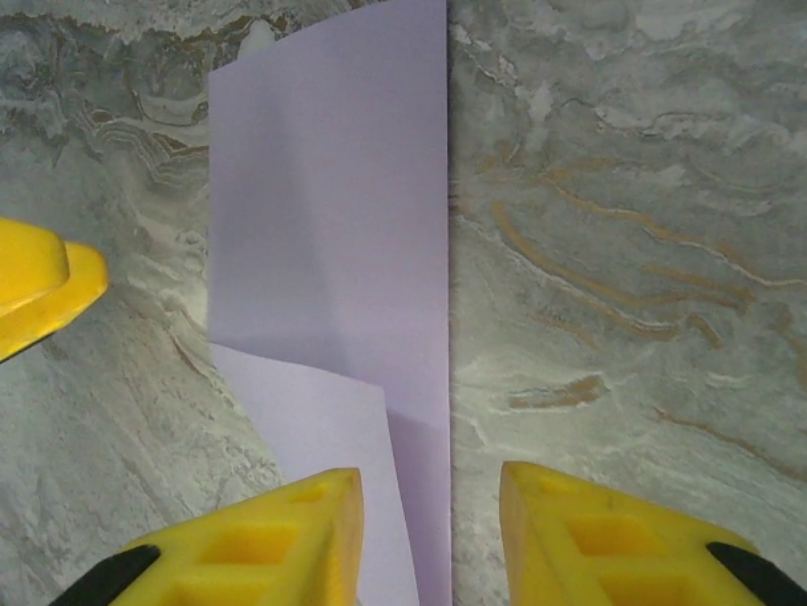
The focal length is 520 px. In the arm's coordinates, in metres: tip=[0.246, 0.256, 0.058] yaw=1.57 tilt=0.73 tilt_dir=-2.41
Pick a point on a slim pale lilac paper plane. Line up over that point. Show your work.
Slim pale lilac paper plane: at (328, 153)
Going straight down, the gripper lands at: (517, 445)
Error right in the picture: about -0.056 m
Error up in the picture: about 0.084 m
Picture right, in the arm's axes = (cos(yaw), sin(yaw)) = (cos(1.57), sin(1.57)) = (0.001, 1.000)
Picture up, in the arm's axes = (-sin(yaw), cos(yaw)) = (-1.000, 0.001)
Move = error right * picture right + error up * picture up = -0.056 * (0.001, 1.000) + 0.084 * (-1.000, 0.001) = (-0.084, -0.056) m
Goal = tip + move = (0.246, 0.256) + (-0.084, -0.056) = (0.162, 0.200) m
Distance to move = sqrt((-0.084)^2 + (-0.056)^2) = 0.101 m
Lined up before moving (within 0.02 m)? 0.101 >= 0.02, so no
